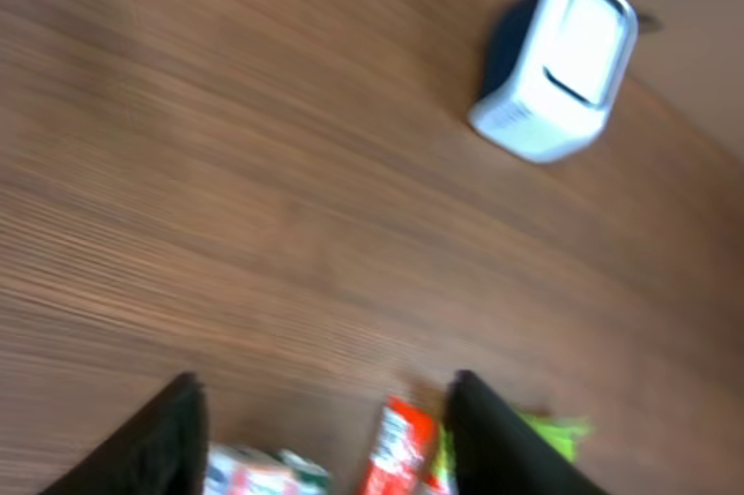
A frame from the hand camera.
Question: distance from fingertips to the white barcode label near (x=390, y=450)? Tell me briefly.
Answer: 10.2 inches.

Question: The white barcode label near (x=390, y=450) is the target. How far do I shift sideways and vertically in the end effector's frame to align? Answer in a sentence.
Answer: It's 1.5 inches to the right and 8.0 inches down in the gripper's frame.

